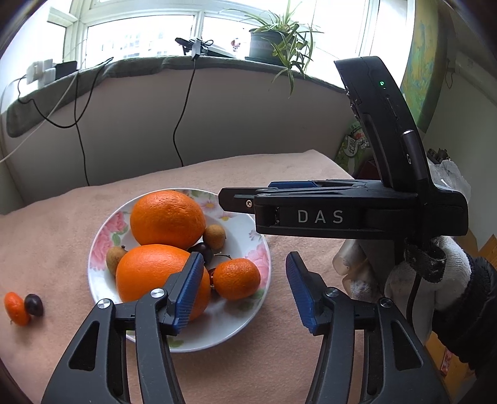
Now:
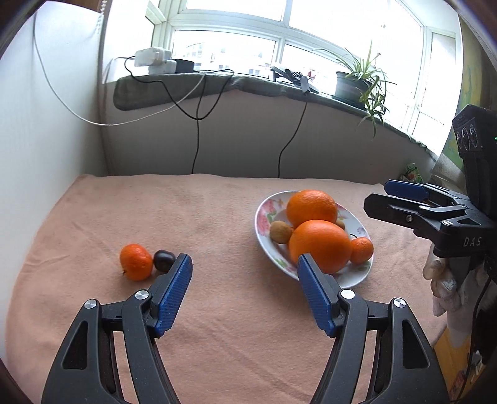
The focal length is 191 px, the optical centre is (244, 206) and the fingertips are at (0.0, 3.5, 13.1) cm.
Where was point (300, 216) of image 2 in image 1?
[138, 236]
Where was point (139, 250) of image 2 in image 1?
[12, 298]
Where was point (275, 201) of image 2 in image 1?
[127, 213]
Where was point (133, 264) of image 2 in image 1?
[10, 314]
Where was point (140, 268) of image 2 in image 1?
[16, 316]
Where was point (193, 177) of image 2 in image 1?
[69, 195]
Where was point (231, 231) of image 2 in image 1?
[85, 261]
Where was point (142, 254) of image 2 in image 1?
[14, 302]
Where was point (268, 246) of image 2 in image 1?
[103, 283]
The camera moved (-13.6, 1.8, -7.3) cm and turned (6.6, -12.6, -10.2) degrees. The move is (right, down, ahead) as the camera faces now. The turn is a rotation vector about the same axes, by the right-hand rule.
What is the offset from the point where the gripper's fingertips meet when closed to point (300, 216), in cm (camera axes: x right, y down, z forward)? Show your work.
Same point in image 1: (138, 236)
Lens distortion: too large to triangulate
Depth ≈ 23.6 cm
Right of the camera = (x - centre x) × depth / focal length = (300 - 244) × 23.6 / 191 = 6.9 cm
Down from the camera = (y - centre y) × depth / focal length = (216 - 206) × 23.6 / 191 = 1.2 cm
Offset = (right, down, depth) - fingertips = (6.9, 1.2, 23.6) - (0.0, 3.5, 13.1) = (6.9, -2.3, 10.5) cm
Would closing now pinch that exact spot? no
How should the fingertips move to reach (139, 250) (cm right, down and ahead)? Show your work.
Same point in image 1: (12, 298)
Lens distortion: too large to triangulate
Depth ≈ 17.4 cm
Right of the camera ≈ -11.0 cm
Down from the camera ≈ 4.6 cm
Offset = (right, down, depth) - fingertips = (-11.0, 4.6, 17.4) - (0.0, 3.5, 13.1) = (-11.0, 1.1, 4.3) cm
Would closing now pinch that exact spot? no
